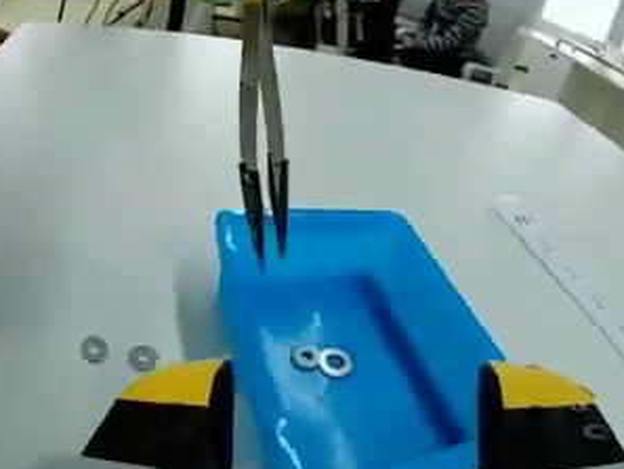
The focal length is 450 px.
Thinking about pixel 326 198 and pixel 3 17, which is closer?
pixel 326 198

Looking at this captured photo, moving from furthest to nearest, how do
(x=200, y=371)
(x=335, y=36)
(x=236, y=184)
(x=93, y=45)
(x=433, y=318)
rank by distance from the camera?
1. (x=335, y=36)
2. (x=93, y=45)
3. (x=236, y=184)
4. (x=433, y=318)
5. (x=200, y=371)

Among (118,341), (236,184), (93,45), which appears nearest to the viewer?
(118,341)

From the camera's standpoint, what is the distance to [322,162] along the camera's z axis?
1.390 ft

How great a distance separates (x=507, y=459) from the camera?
70 millimetres

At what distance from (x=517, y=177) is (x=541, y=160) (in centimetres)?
10.9

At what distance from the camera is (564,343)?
11.43 inches

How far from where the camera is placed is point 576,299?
1.103 ft

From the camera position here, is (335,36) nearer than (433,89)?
No

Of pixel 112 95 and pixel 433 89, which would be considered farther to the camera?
pixel 433 89

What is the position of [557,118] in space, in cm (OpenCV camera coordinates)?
(53.6, -24.1, 83.8)

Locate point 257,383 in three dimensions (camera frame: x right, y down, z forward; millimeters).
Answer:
(-26, 68, 194)

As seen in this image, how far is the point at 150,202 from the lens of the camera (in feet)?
1.029

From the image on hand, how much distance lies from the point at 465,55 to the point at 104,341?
2.165m

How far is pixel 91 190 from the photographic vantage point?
12.04 inches

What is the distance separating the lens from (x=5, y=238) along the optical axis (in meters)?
0.243

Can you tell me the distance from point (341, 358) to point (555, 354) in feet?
0.537

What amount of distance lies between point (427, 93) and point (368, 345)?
56.7 cm

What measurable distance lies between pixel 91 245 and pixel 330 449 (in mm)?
190

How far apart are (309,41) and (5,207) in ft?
7.003

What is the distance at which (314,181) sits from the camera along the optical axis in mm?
393

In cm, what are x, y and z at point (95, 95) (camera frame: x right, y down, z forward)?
(-23.6, -13.9, 42.0)

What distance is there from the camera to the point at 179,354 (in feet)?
0.738
